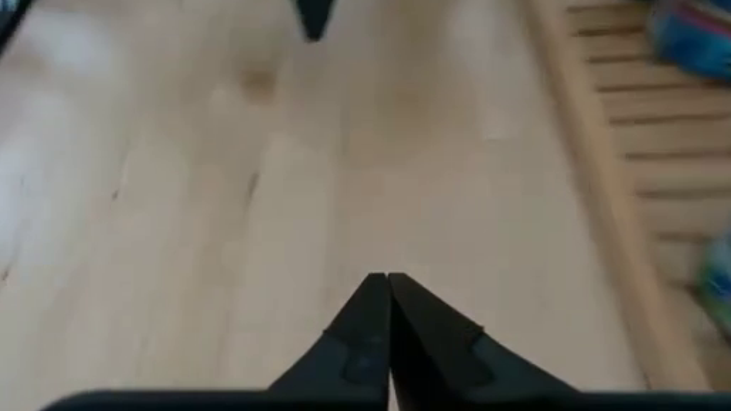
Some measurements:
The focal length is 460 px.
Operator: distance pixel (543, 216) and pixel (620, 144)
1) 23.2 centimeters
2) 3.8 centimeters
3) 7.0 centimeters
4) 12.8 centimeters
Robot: 3
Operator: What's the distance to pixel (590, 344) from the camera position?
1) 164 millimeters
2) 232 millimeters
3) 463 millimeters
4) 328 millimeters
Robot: 2
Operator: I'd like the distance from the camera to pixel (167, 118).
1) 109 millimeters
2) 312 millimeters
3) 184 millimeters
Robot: 2
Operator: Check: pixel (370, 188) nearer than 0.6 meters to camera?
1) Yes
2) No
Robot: 1
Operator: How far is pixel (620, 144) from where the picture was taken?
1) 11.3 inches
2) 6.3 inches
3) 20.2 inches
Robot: 1
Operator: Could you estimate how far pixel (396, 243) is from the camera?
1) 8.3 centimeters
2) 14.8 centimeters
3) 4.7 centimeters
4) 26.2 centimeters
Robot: 4
